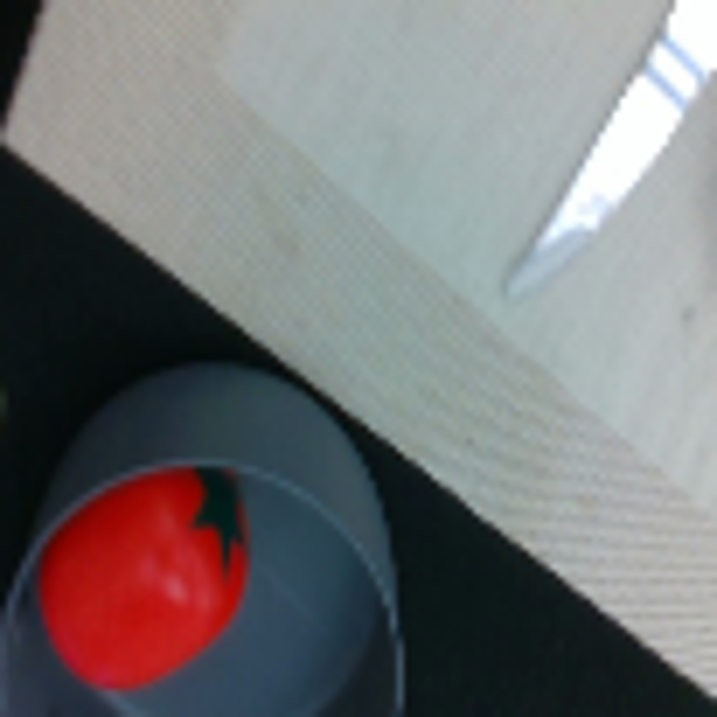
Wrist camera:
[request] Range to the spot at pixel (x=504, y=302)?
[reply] 26.5 cm
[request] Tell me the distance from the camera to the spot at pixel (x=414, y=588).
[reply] 29.7 cm
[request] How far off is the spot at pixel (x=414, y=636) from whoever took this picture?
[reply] 30.3 cm
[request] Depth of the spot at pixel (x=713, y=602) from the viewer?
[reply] 29.6 cm
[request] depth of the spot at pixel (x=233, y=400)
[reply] 25.2 cm
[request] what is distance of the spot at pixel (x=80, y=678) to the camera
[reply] 28.9 cm
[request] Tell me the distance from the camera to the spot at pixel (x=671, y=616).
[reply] 29.8 cm
